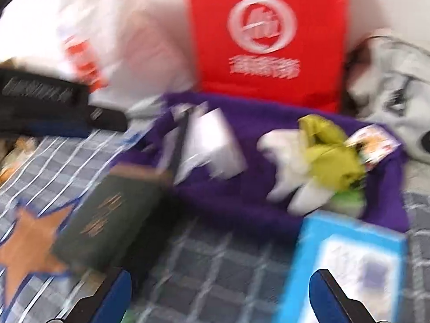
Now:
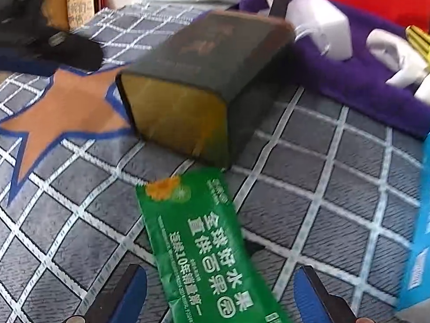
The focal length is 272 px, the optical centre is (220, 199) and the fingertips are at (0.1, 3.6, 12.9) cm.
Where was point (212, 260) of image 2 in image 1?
out of view
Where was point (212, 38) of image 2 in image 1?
[101, 214]
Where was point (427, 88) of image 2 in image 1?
[304, 196]
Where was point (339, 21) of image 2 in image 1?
[224, 144]
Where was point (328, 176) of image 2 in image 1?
[203, 302]
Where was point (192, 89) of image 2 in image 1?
[89, 266]
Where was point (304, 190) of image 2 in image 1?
[184, 314]
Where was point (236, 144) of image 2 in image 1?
[137, 282]
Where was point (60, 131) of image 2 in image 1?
[28, 269]
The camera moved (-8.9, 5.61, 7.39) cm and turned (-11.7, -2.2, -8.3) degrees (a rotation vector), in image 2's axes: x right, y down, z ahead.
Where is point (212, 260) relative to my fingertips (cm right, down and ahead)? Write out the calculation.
Same point in image 1: out of view, so can't triangulate
Depth ≈ 13.8 cm
Right of the camera = (x - centre x) · depth / focal length = (212 - 220) · 13.8 / 272 = -0.4 cm
Down from the camera = (y - centre y) · depth / focal length = (260 - 199) · 13.8 / 272 = 3.1 cm
From the fingertips = (right, down, depth) - fingertips = (-0.4, 3.1, 13.8) - (0.1, 3.6, 12.9) = (-0.5, -0.5, 0.9) cm
Is that point where the fingertips would close? maybe
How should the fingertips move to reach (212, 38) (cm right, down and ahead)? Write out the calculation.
Same point in image 1: (101, 214)
Lens distortion: too large to triangulate
Depth ≈ 15.5 cm
Right of the camera ≈ -0.6 cm
Down from the camera ≈ -10.5 cm
From the fingertips = (right, down, depth) - fingertips = (-0.6, -10.5, 15.5) - (0.1, 3.6, 12.9) = (-0.7, -14.1, 2.6) cm
Is that point where the fingertips would close? no
